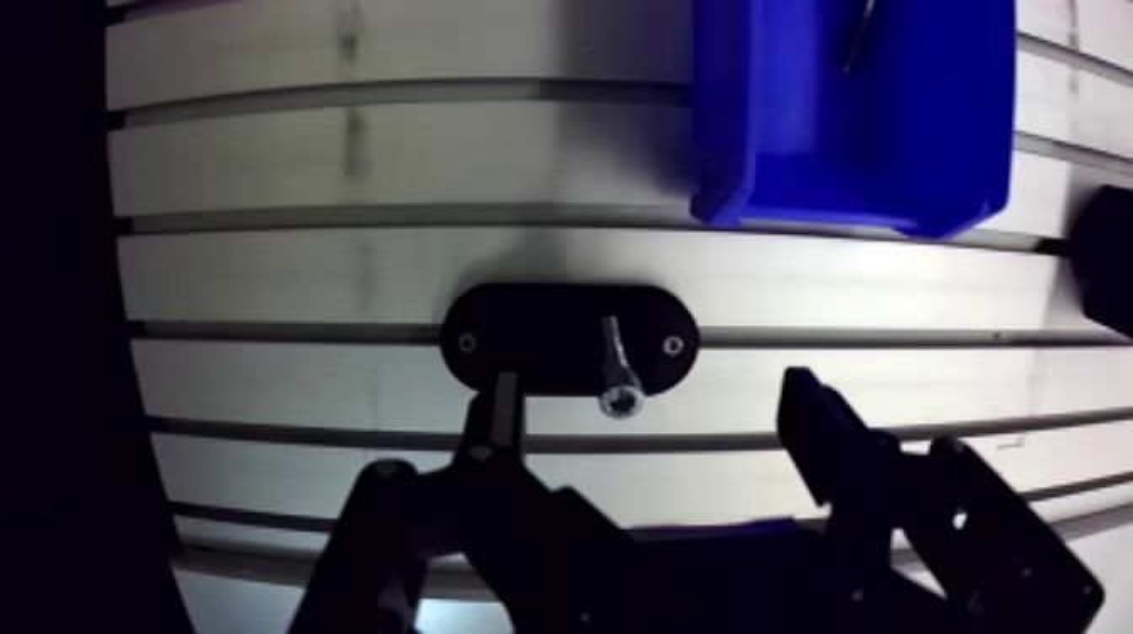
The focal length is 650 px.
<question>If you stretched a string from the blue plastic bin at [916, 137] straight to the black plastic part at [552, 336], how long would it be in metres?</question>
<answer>~0.168 m</answer>
